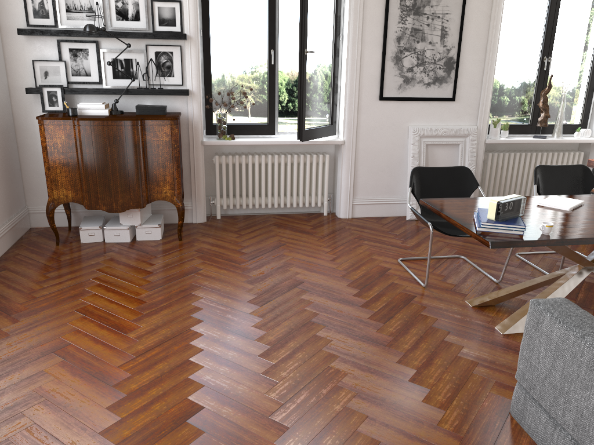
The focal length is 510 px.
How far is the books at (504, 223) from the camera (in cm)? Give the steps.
Opposite edges: (475, 216), (522, 220)
True size: about 29.6 cm
Size in the image = sqrt((522 - 475)^2 + (220 - 216)^2) = 47 px
Distance = focal length * true size / size in the image = 510 * 29.6 / 47 = 321.2 cm
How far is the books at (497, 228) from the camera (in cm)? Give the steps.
Opposite edges: (474, 223), (525, 226)
True size: about 32.4 cm
Size in the image = sqrt((525 - 474)^2 + (226 - 223)^2) = 51 px
Distance = focal length * true size / size in the image = 510 * 32.4 / 51 = 324.0 cm
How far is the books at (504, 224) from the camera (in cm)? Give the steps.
Opposite edges: (474, 217), (523, 222)
True size: about 31.3 cm
Size in the image = sqrt((523 - 474)^2 + (222 - 217)^2) = 49 px
Distance = focal length * true size / size in the image = 510 * 31.3 / 49 = 325.8 cm
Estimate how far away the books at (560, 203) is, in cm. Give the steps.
Opposite edges: (537, 206), (583, 201)
True size: about 34.4 cm
Size in the image = sqrt((583 - 537)^2 + (206 - 201)^2) = 46 px
Distance = focal length * true size / size in the image = 510 * 34.4 / 46 = 381.4 cm
